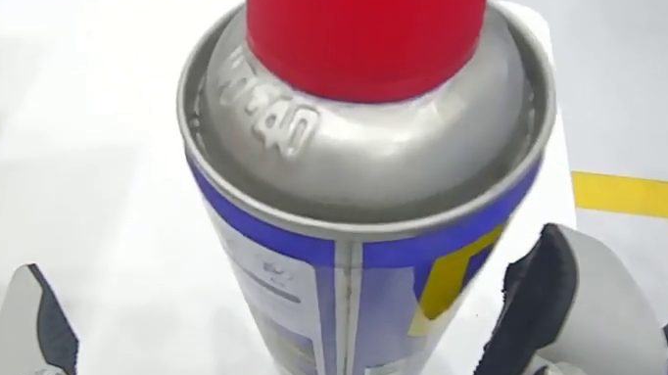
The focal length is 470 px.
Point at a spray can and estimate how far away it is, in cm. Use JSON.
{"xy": [366, 117], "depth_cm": 6.3}
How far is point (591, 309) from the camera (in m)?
0.078
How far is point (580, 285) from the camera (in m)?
0.081
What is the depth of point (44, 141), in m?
0.302
